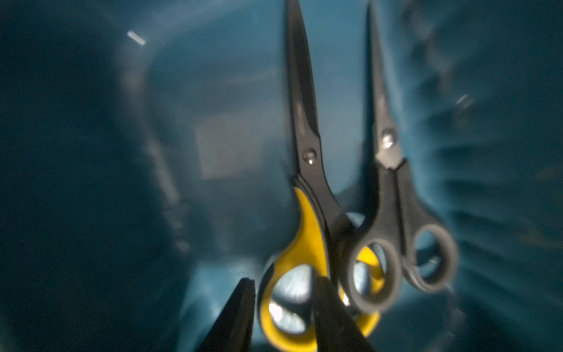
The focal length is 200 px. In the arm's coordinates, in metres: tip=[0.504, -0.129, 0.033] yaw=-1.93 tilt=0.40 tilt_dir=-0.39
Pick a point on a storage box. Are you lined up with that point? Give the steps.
Storage box: pixel (213, 91)
Spot straight below the gripper: (281, 281)
Error right in the image ≈ -0.033 m
Error up in the image ≈ 0.089 m
Image right, in the arm's axes = (cos(yaw), sin(yaw)) = (cos(-1.93), sin(-1.93)) = (-0.352, -0.936)
Image up, in the arm's axes = (-sin(yaw), cos(yaw)) = (0.936, -0.352)
Move = error right * image right + error up * image up = -0.033 * (-0.352, -0.936) + 0.089 * (0.936, -0.352) = (0.095, 0.000) m
Target = tip + move = (0.504, -0.129) + (0.095, 0.000) = (0.599, -0.129) m
Length of the move = sqrt(0.095^2 + 0.000^2) = 0.095 m
Lined up (within 0.02 m)? 0.095 >= 0.02, so no
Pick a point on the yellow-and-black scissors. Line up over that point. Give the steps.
Yellow-and-black scissors: pixel (307, 158)
Spot straight below the gripper: (281, 281)
Error right in the image ≈ 0.013 m
Error up in the image ≈ 0.058 m
Image right, in the arm's axes = (cos(yaw), sin(yaw)) = (cos(-1.93), sin(-1.93)) = (-0.352, -0.936)
Image up, in the arm's axes = (-sin(yaw), cos(yaw)) = (0.936, -0.352)
Move = error right * image right + error up * image up = 0.013 * (-0.352, -0.936) + 0.058 * (0.936, -0.352) = (0.050, -0.033) m
Target = tip + move = (0.504, -0.129) + (0.050, -0.033) = (0.554, -0.162) m
Length of the move = sqrt(0.050^2 + (-0.033)^2) = 0.060 m
Already lined up (within 0.02 m)? 0.060 >= 0.02, so no
